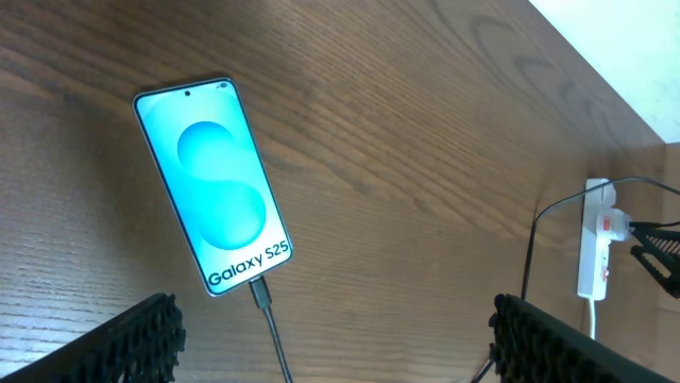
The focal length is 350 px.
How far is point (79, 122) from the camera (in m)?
0.208
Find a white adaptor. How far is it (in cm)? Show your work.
Location: (606, 229)
Endpoints: (600, 299), (609, 185)
Apparent size = sqrt((609 - 600)^2 + (299 - 185)^2) = 114 px
Actual size ≈ 19.7 cm
Depth = focal length * actual size / apparent size = 350 * 19.7 / 114 = 60.5 cm
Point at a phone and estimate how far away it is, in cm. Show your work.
Location: (192, 118)
Endpoints: (180, 86), (253, 277)
Apparent size = sqrt((253 - 180)^2 + (277 - 86)^2) = 204 px
Actual size ≈ 14.5 cm
Depth = focal length * actual size / apparent size = 350 * 14.5 / 204 = 24.9 cm
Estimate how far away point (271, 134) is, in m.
0.279
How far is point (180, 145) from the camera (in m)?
0.233
